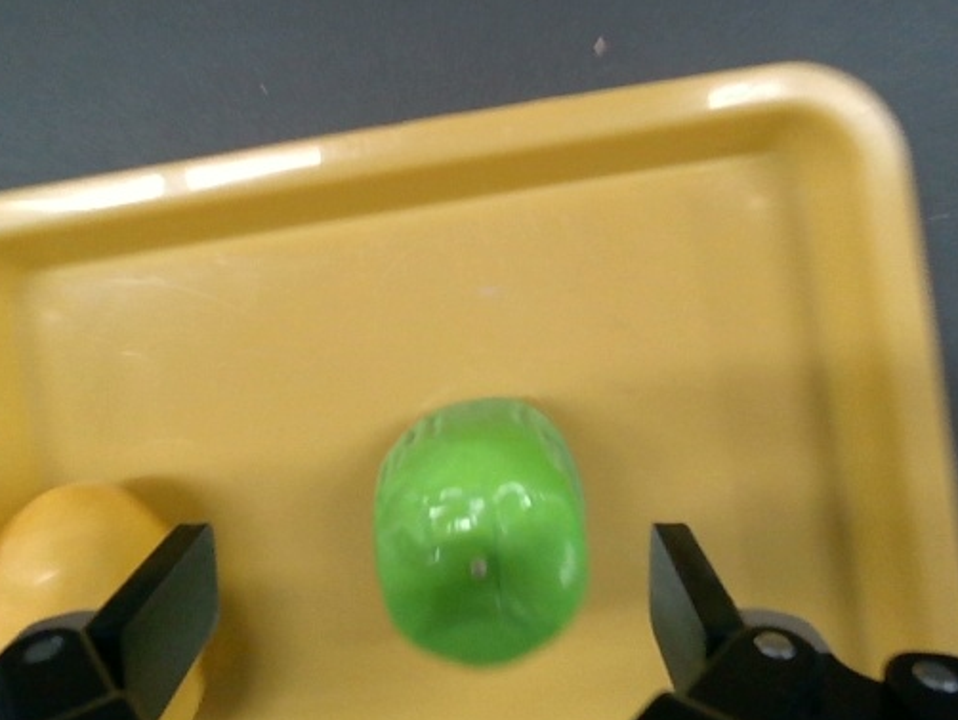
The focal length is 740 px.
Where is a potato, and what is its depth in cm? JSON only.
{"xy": [69, 564], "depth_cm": 21.5}
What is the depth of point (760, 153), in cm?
25.5
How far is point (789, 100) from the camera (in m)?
0.232
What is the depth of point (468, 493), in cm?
18.5
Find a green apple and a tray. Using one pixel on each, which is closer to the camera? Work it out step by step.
Green apple: at (483, 531), depth ≈ 18.2 cm
Tray: at (424, 308), depth ≈ 26.1 cm
Depths: 18.2 < 26.1
Closer to the camera: green apple
